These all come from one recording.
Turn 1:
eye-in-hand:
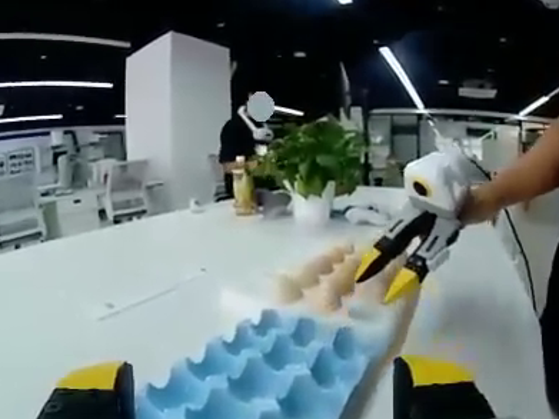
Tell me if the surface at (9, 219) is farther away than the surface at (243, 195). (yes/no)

yes

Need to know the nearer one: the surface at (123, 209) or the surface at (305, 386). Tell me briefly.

The surface at (305, 386), I think.

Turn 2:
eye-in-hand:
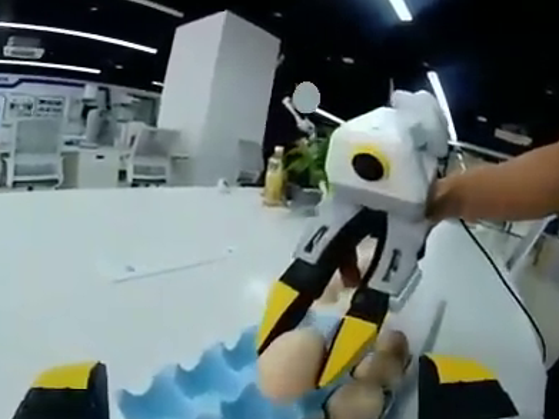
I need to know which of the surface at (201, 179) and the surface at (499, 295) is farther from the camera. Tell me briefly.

Looks like the surface at (201, 179).

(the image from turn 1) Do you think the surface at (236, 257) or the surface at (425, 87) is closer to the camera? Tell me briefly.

The closer one is the surface at (236, 257).

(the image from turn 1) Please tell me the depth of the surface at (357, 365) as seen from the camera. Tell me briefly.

It's about 244 mm away.

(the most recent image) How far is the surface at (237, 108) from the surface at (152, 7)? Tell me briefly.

2052 mm

